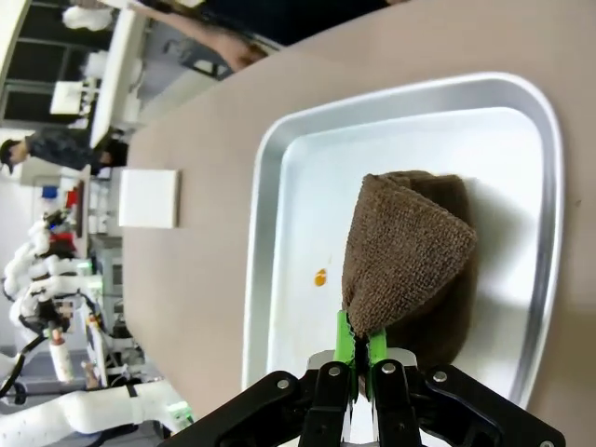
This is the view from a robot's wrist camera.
Prompt: Camera distance of the spot at pixel (68, 410)? Answer in a sentence.
Response: I'd say 24.6in.

Prompt: Give an estimate of the distance between the spot at pixel (128, 345) and the spot at pixel (392, 293). Tell me briefly.
Response: 103.0in or so.

Prompt: Could you tell me how far apart the spot at pixel (508, 319) and the spot at pixel (63, 186) really are? Answer in a sentence.
Response: I'd say 244.1in.

Prompt: How far does the camera sit from the spot at pixel (442, 115)? Tell me briefly.
Response: Somewhere near 9.0in.

